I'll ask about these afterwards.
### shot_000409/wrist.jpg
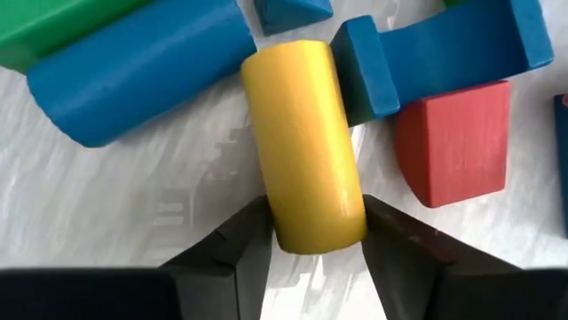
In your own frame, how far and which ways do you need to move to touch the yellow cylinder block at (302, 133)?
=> left 0.2 inches; up 1.4 inches; back 0.8 inches
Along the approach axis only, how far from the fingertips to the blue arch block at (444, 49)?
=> 0.6 inches
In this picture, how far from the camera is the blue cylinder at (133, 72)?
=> 3.0 inches
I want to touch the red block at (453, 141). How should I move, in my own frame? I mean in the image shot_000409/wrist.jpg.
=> right 1.7 inches; up 1.1 inches; back 0.3 inches
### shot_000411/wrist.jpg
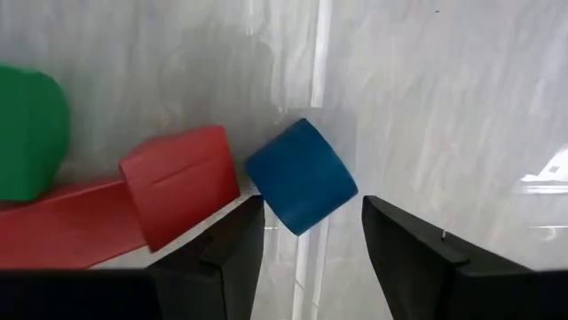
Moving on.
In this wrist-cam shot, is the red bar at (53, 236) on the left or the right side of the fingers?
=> left
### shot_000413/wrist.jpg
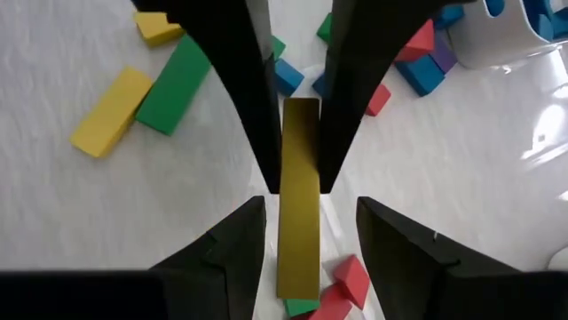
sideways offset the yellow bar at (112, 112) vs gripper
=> left 5.7 inches
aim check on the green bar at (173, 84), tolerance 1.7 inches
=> no
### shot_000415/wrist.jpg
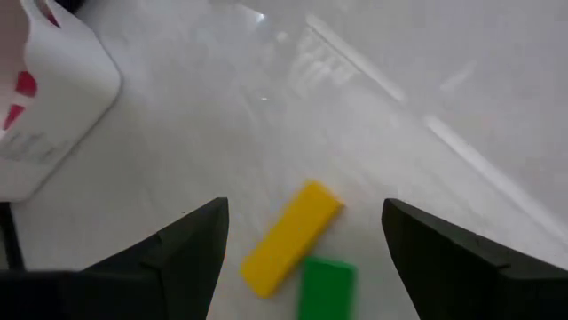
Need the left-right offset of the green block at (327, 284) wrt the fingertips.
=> right 0.6 inches
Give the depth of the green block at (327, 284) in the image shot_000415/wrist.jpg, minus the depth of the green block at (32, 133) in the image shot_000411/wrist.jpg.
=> 3.2 inches
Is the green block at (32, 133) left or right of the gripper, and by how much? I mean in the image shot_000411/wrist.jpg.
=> left 3.3 inches
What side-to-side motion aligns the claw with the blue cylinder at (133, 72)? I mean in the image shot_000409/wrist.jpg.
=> left 2.0 inches
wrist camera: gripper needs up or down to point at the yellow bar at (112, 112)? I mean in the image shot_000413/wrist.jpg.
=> up
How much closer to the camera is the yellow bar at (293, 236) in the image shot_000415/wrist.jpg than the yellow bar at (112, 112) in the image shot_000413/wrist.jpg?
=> 2.0 inches
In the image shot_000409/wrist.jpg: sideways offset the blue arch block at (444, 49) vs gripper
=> right 1.8 inches
